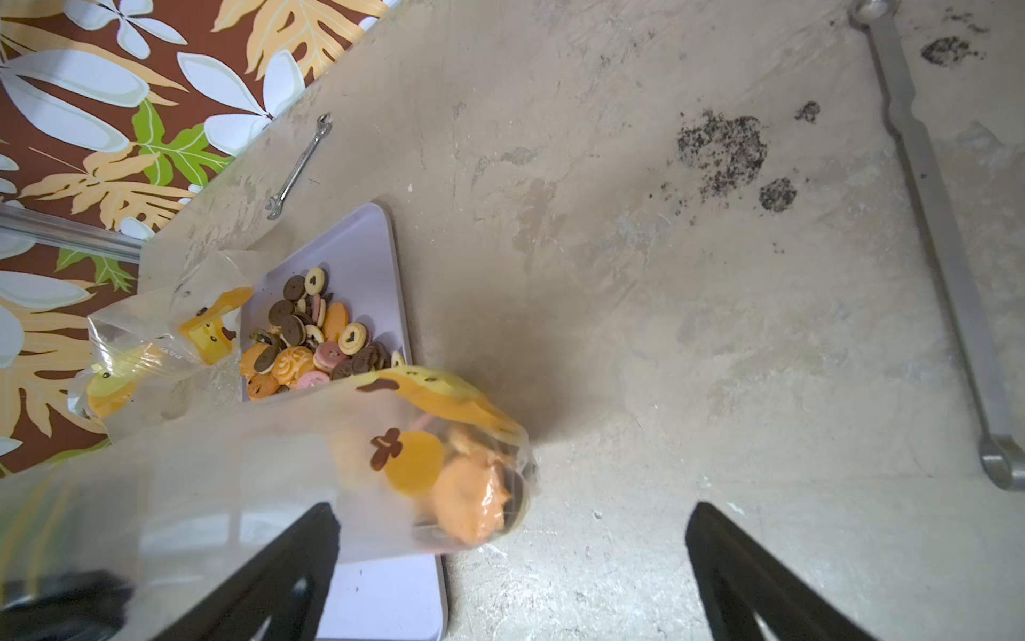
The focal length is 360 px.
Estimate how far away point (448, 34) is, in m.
0.372
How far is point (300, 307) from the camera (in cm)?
40.2
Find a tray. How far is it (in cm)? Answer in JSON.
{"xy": [386, 597], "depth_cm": 30.9}
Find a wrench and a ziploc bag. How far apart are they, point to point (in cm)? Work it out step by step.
Wrench: at (275, 201), depth ~ 48.3 cm
Ziploc bag: at (162, 335), depth ~ 35.5 cm
Difference in the image plane ~ 16.5 cm
Depth difference = 48.3 - 35.5 = 12.8 cm
Total distance = sqrt(difference in the image plane**2 + depth difference**2) = sqrt(16.5**2 + 12.8**2) = 20.9 cm
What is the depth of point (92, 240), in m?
0.691
